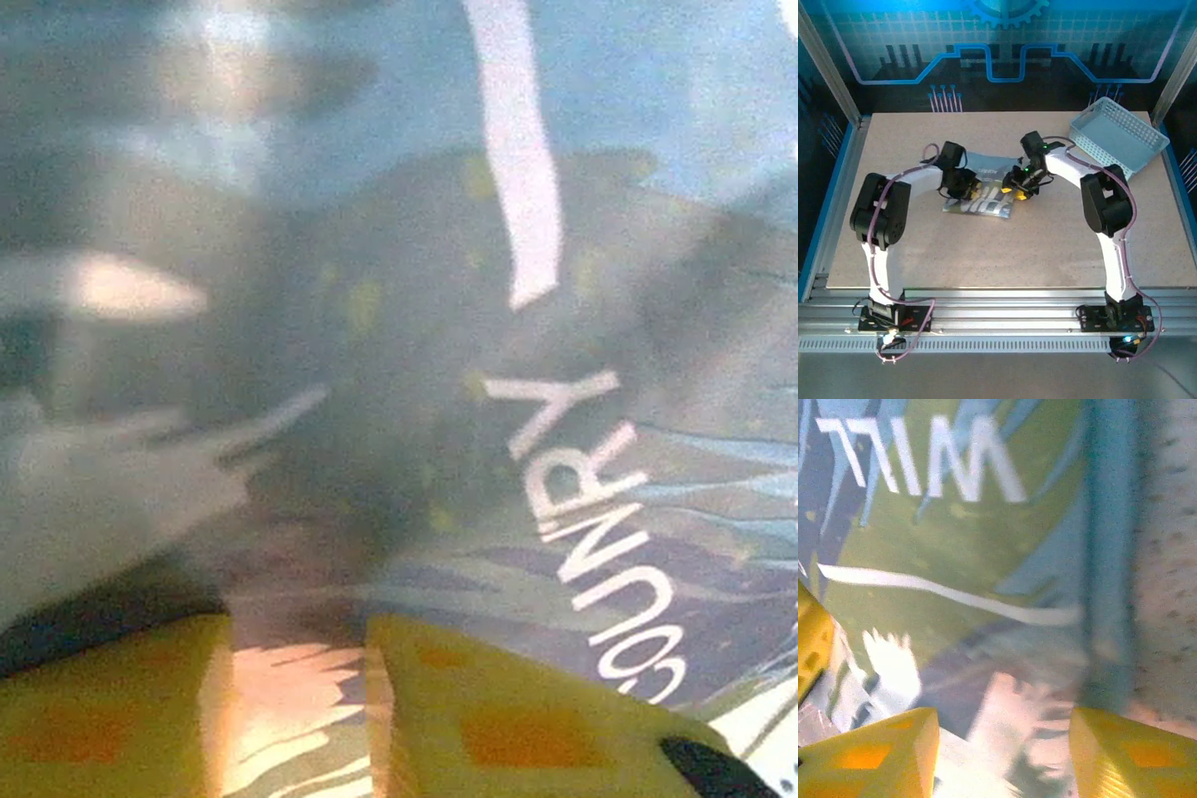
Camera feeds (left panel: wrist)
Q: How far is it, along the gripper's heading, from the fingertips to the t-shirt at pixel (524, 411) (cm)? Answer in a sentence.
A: Ignoring sideways offset, the t-shirt at pixel (524, 411) is ahead of the fingertips along the gripper's pointing direction by 1.1 cm.
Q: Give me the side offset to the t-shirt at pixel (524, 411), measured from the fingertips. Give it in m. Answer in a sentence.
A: The horizontal offset in the image from the tool tip to the t-shirt at pixel (524, 411) is 0.026 m to the right.
